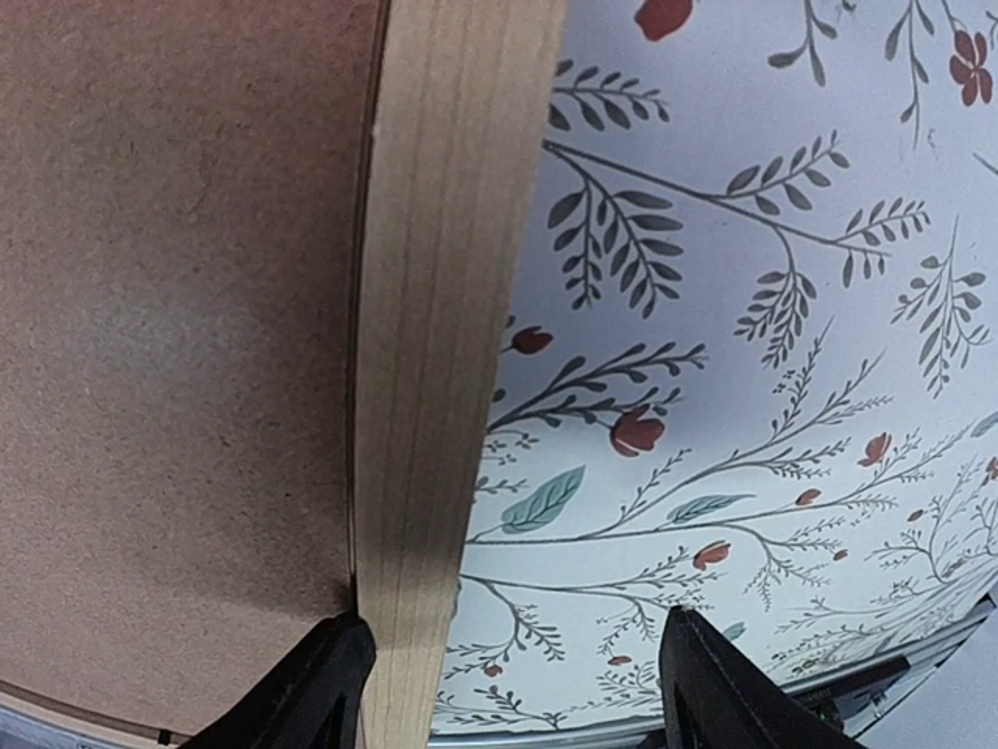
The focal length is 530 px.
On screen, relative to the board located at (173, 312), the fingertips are lower.
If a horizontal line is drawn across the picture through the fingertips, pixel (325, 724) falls below it.
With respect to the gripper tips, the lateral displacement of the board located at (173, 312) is 4.5cm to the left.
